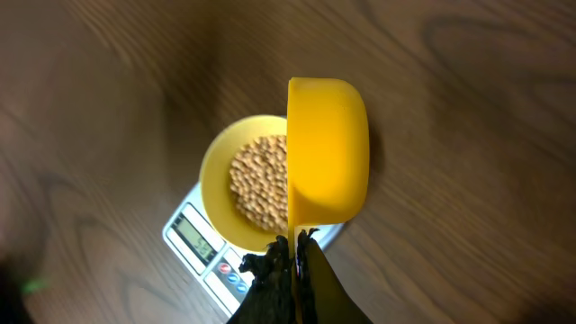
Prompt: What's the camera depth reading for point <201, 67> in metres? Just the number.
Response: 0.382

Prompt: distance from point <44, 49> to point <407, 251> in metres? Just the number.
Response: 0.604

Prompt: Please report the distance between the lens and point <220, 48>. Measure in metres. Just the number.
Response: 0.378

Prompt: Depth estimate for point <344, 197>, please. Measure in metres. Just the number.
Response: 0.102

